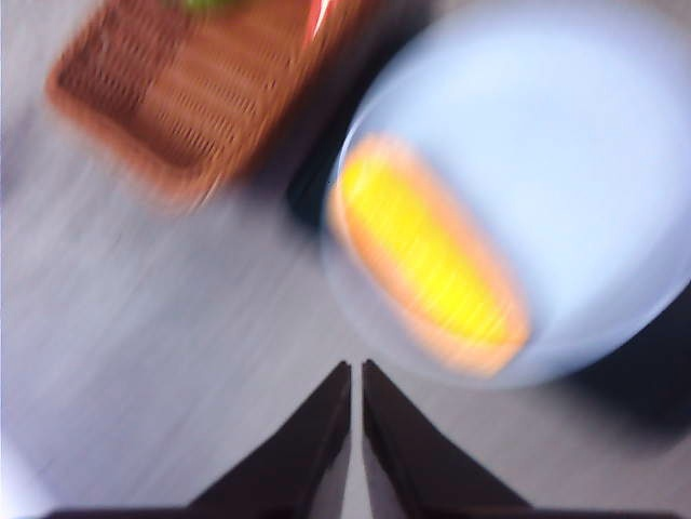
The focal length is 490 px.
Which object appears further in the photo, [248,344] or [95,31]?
[95,31]

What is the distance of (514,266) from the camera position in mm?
271

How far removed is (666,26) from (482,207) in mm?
152

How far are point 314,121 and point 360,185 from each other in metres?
0.10

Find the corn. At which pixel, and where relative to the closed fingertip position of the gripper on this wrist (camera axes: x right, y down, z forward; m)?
(429,254), offset (0.037, -0.031, 0.123)

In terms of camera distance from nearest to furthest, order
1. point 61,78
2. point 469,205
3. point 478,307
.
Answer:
1. point 478,307
2. point 469,205
3. point 61,78

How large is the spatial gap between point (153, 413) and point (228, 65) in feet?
0.82

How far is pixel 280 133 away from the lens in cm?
34.3

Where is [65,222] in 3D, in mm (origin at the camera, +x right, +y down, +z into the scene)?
(-231, -29, 392)

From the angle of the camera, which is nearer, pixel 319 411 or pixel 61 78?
pixel 319 411

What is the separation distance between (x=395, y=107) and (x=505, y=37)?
0.08 metres

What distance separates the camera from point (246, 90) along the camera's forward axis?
0.35m

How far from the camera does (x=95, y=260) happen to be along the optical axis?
0.37 meters

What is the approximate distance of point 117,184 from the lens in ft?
1.27

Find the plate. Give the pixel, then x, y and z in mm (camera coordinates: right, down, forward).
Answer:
[560, 141], at (119, -67, 282)

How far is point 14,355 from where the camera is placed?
367 mm

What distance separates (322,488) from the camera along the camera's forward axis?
0.07m

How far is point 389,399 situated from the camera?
0.316 ft

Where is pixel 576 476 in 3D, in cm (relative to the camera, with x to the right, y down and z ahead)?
(10.8, 10.6, 23.8)
